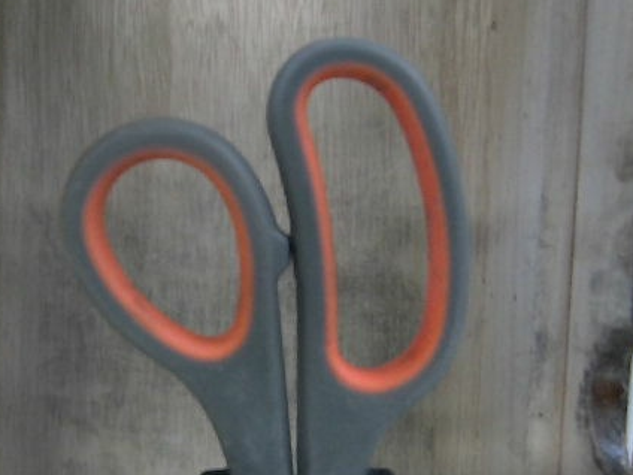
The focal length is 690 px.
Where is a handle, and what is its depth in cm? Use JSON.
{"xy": [350, 401], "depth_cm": 13.9}
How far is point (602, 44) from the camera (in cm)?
17.0
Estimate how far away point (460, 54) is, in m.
0.219
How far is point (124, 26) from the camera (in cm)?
21.3
